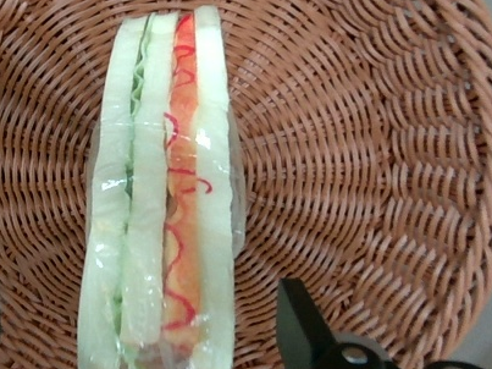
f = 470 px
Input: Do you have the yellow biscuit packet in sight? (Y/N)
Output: N
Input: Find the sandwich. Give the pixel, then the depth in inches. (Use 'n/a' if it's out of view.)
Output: column 160, row 215, 6 in
